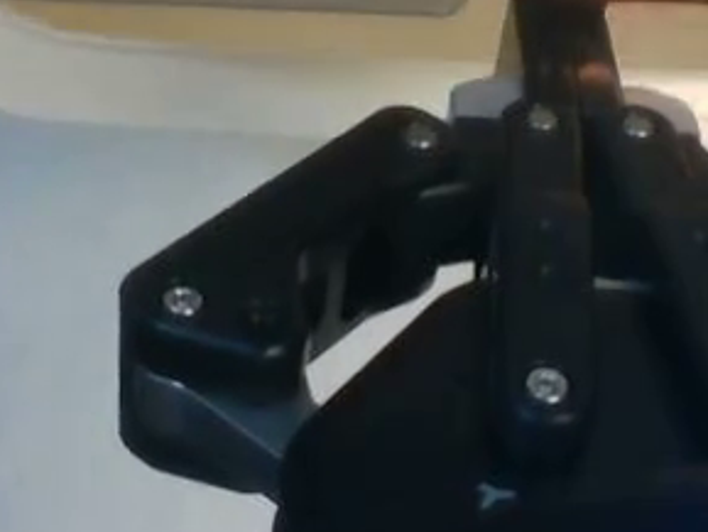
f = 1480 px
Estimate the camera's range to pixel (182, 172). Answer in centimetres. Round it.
It's 50 cm away.

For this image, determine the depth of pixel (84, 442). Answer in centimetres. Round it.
The camera is 52 cm from pixel (84, 442).

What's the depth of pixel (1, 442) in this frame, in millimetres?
Roughly 523 mm from the viewpoint.

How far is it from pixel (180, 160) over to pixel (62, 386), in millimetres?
The distance is about 91 mm.

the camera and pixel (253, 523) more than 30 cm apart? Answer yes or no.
yes

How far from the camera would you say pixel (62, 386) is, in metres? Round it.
It's roughly 0.52 m from the lens.

